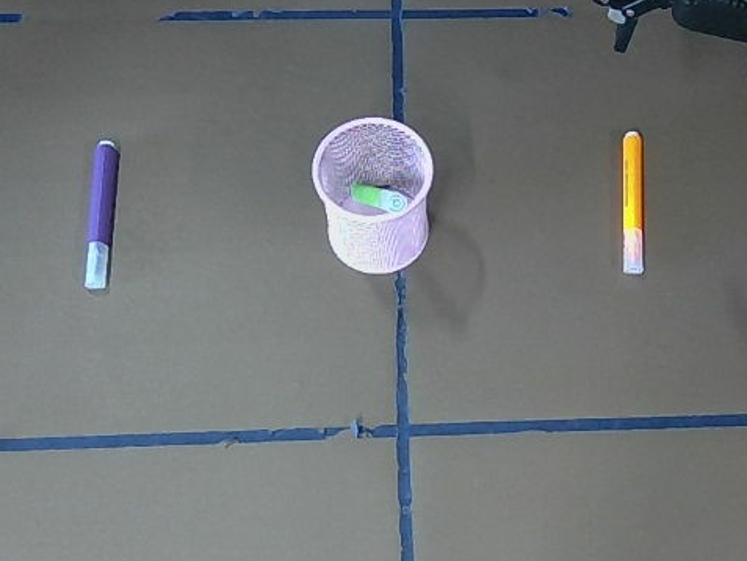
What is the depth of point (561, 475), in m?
0.821
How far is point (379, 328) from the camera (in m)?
0.866
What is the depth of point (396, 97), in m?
0.956
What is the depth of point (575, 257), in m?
0.897
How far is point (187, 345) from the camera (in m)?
0.852
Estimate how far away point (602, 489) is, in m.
0.819
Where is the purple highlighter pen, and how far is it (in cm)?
(104, 204), 89.2 cm
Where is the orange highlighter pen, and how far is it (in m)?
(631, 149), 0.936 m
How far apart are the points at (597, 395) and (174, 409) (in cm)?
32.9
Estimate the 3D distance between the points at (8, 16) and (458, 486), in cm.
59.0
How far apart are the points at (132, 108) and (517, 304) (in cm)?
37.9
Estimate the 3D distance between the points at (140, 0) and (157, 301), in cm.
30.5
